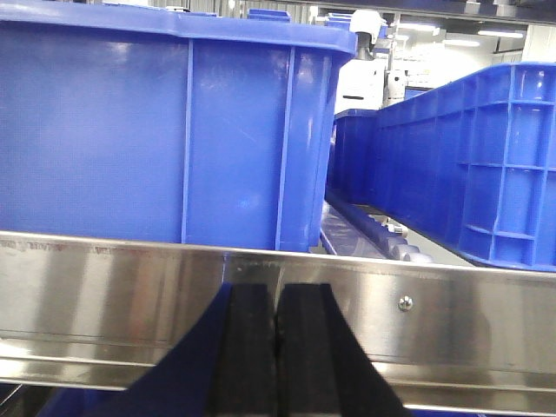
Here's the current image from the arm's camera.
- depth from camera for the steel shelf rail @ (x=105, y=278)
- ~28.0 cm
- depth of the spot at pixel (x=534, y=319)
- ~28.2 cm
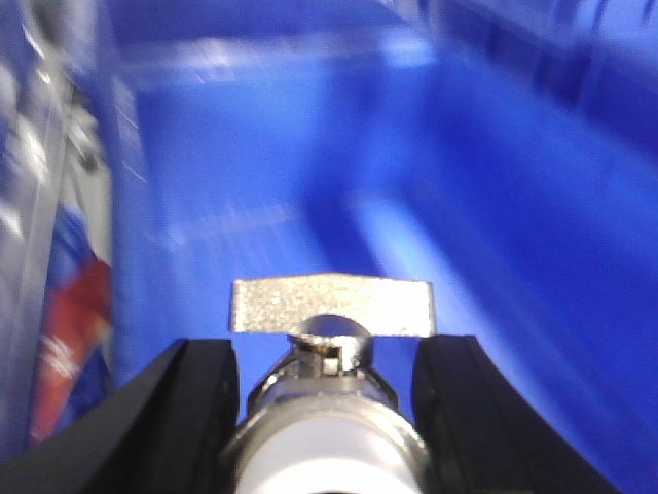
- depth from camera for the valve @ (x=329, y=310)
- ~10.5 cm
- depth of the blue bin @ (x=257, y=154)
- ~47.8 cm
